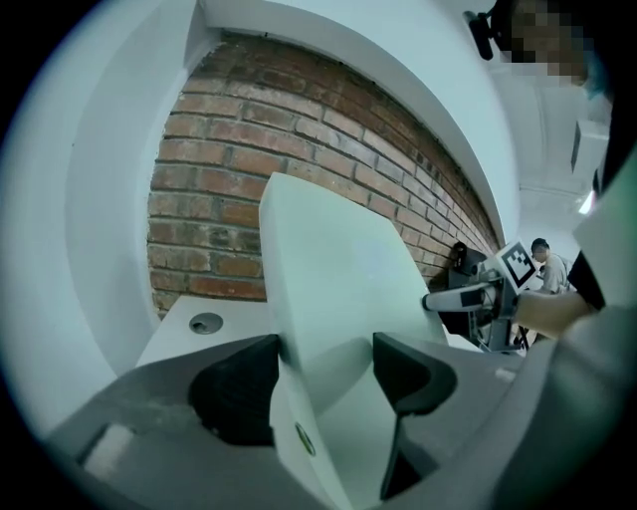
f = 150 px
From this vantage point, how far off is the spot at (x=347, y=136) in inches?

12.7in.

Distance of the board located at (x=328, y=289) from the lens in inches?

3.7in.

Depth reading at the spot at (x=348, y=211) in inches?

5.3in.

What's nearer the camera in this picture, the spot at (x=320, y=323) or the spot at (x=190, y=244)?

The spot at (x=320, y=323).

